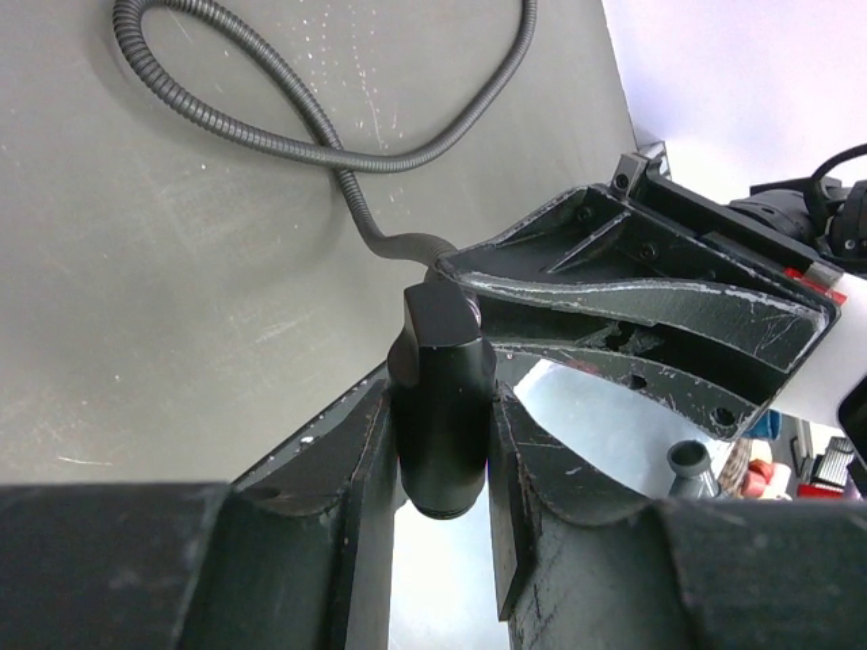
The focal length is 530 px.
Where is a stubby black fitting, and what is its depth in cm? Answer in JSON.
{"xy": [440, 359], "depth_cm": 10.8}
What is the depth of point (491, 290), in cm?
17.7
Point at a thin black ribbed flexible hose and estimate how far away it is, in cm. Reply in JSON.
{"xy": [416, 247], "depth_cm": 22.5}
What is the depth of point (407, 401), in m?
0.118
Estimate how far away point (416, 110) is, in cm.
45.9
